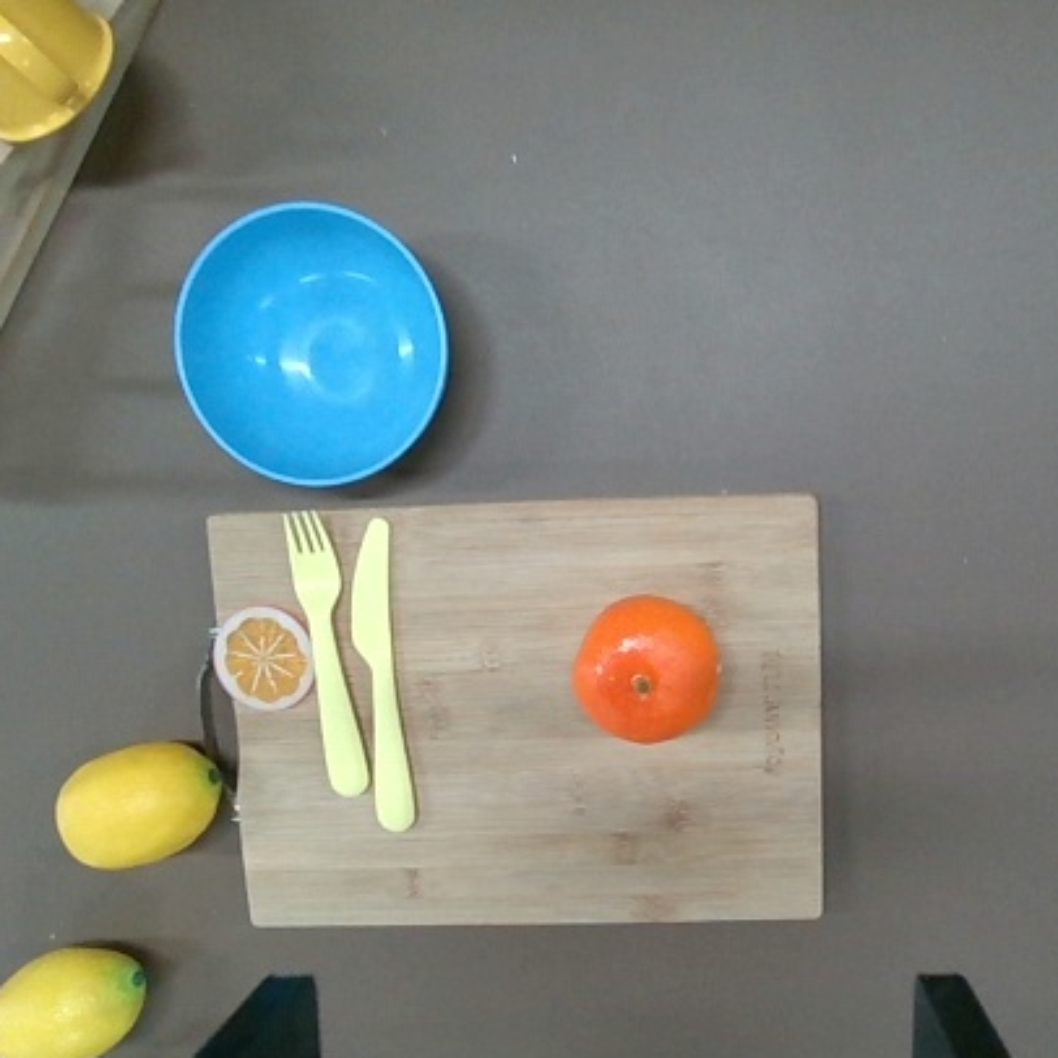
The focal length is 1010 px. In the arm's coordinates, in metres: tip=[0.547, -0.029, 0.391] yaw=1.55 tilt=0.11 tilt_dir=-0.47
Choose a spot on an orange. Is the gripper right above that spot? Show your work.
Orange: pixel (650, 657)
Going straight down, the gripper lands at: (697, 600)
Error right in the picture ≈ -0.022 m
Error up in the picture ≈ -0.017 m
Picture right, in the arm's axes = (cos(yaw), sin(yaw)) = (cos(1.55), sin(1.55)) = (0.021, 1.000)
Picture up, in the arm's axes = (-sin(yaw), cos(yaw)) = (-1.000, 0.021)
Move = error right * picture right + error up * picture up = -0.022 * (0.021, 1.000) + (-0.017) * (-1.000, 0.021) = (0.017, -0.022) m
New position = tip + move = (0.547, -0.029) + (0.017, -0.022) = (0.564, -0.051) m
Distance to move = sqrt(0.017^2 + (-0.022)^2) = 0.028 m
Lined up (within 0.02 m)? 0.028 >= 0.02, so no
